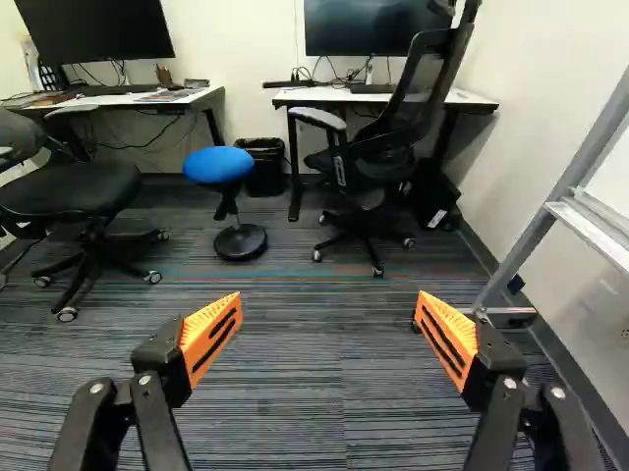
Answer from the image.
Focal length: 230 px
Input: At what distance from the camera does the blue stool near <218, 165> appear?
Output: 1.04 metres
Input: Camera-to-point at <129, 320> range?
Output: 1.10 metres
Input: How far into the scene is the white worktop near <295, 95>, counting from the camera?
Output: 1.29 metres
